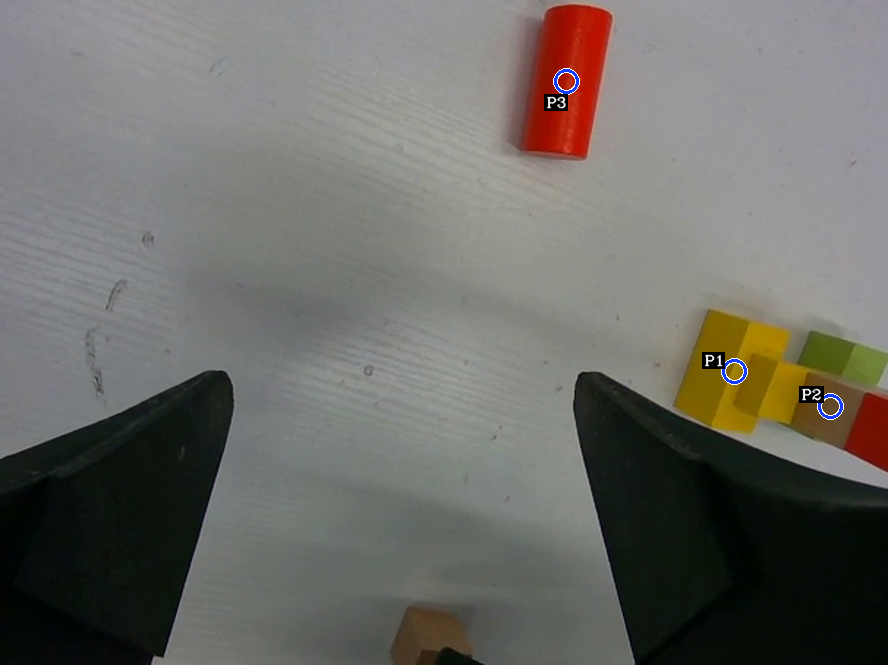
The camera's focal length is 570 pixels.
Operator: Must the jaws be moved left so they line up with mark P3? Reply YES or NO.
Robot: NO.
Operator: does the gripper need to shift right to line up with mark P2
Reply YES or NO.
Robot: YES.
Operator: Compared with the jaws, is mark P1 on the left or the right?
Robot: right
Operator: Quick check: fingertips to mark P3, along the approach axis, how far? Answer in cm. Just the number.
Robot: 11.6
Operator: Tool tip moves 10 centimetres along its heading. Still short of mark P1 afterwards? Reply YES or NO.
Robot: NO.
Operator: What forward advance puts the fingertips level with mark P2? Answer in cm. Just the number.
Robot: 4.4
